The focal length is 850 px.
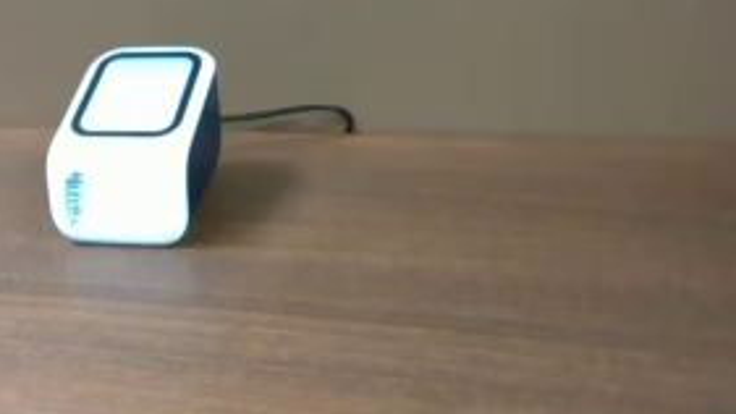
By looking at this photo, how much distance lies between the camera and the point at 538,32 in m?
0.601

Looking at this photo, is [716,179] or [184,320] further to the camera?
[716,179]

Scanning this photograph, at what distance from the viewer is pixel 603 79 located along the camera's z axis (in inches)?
24.09

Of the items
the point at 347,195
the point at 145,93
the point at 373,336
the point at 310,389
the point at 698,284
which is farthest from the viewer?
the point at 347,195

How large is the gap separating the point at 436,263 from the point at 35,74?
0.379 metres

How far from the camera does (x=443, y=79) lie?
2.053 feet

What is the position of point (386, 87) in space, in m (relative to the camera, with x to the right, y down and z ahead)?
(0.012, -0.089, 0.635)

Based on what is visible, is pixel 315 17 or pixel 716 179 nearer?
pixel 716 179

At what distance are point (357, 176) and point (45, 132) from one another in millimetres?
277

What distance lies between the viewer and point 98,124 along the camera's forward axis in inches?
20.05

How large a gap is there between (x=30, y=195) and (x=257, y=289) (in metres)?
0.214

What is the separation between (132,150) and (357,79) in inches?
7.95

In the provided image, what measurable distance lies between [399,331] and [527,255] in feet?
0.336

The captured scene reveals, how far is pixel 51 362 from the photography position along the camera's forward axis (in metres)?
0.415

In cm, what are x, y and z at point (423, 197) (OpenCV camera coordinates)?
(3.4, -0.7, 55.9)

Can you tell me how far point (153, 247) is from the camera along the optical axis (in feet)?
1.680

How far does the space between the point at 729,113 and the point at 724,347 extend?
0.246 m

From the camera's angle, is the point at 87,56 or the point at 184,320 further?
the point at 87,56

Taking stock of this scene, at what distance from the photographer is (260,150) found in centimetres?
63.3

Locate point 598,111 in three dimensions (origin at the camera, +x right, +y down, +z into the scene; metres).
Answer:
(0.163, -0.069, 0.624)

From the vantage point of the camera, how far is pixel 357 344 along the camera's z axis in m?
0.426

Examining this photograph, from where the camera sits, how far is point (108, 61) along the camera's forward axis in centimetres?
55.4

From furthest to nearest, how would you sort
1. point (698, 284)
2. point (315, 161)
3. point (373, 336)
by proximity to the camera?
point (315, 161), point (698, 284), point (373, 336)
